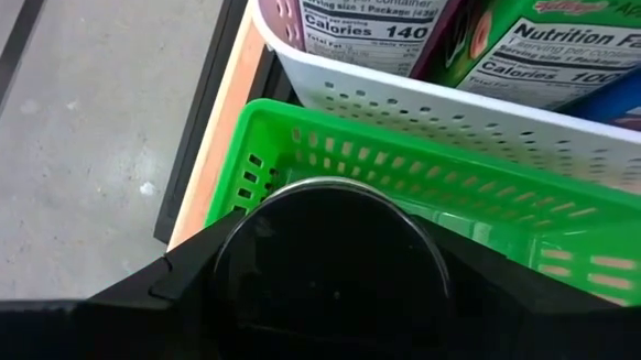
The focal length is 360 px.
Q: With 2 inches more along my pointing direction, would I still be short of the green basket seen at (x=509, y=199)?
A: No
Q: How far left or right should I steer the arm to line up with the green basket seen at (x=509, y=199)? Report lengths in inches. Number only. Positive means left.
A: -3.0
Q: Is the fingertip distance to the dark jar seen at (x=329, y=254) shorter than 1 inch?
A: No
